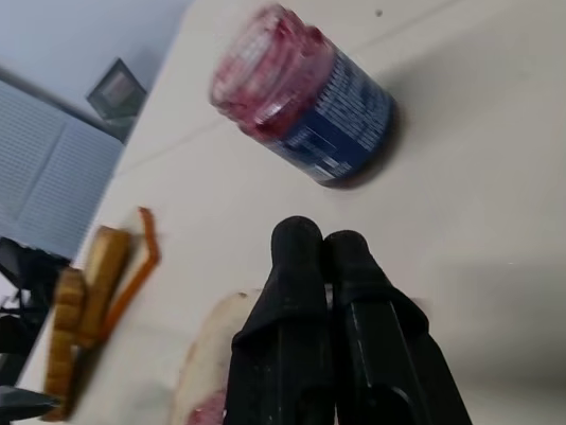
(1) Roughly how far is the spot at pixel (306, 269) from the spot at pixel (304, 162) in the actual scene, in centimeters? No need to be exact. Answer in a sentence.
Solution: A straight line from the spot at pixel (306, 269) to the spot at pixel (304, 162) would be 13 centimeters long.
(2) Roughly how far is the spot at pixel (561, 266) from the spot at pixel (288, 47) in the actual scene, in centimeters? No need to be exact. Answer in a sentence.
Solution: A straight line from the spot at pixel (561, 266) to the spot at pixel (288, 47) would be 13 centimeters long.
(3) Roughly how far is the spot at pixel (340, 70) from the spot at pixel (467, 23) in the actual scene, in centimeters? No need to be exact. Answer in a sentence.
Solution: A straight line from the spot at pixel (340, 70) to the spot at pixel (467, 23) would be 8 centimeters long.
